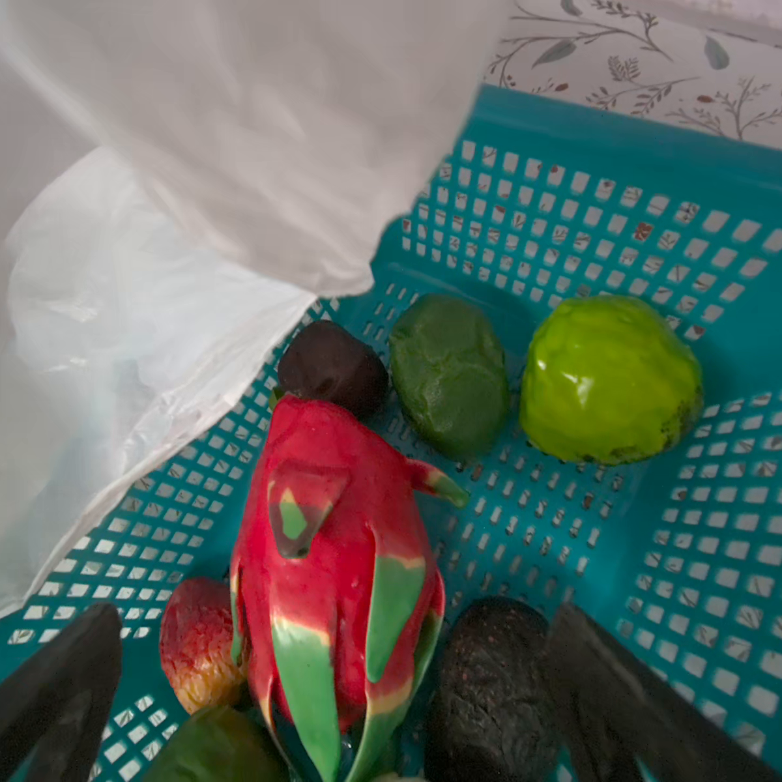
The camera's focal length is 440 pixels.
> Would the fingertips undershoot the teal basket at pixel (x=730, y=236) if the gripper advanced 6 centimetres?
yes
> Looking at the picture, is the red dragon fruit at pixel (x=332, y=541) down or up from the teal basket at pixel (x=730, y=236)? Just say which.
down
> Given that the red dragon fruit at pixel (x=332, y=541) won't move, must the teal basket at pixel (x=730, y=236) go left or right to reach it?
left
